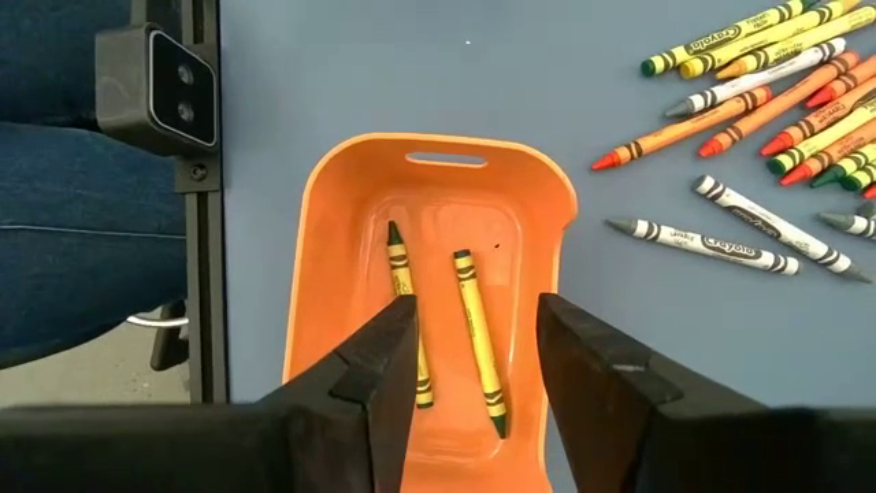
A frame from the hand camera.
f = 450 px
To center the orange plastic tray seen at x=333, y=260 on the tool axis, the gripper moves 5.7 cm to the left and 2.0 cm down.
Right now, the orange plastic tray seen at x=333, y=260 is 10.5 cm from the gripper tips.
